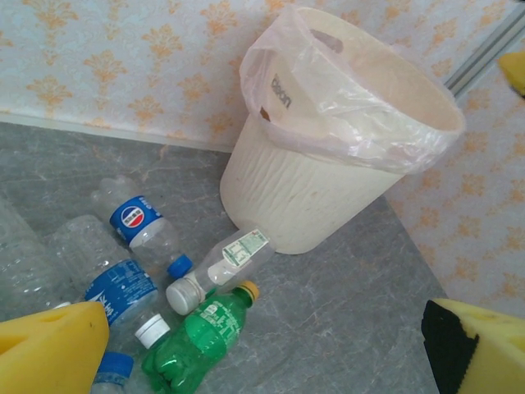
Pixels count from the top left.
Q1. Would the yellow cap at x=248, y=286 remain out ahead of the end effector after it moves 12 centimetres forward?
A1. yes

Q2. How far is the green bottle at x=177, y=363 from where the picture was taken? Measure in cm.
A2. 31.5 centimetres

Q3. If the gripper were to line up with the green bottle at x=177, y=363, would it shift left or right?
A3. left

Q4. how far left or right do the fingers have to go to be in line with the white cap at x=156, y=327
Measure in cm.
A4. left 11.1 centimetres

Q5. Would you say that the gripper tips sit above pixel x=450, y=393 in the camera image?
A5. yes

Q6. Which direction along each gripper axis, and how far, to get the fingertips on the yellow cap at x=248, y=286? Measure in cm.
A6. left 1.8 centimetres, down 21.7 centimetres, forward 26.0 centimetres

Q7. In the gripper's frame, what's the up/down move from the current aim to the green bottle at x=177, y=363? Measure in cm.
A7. down 21.1 centimetres

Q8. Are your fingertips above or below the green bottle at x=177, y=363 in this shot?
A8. above

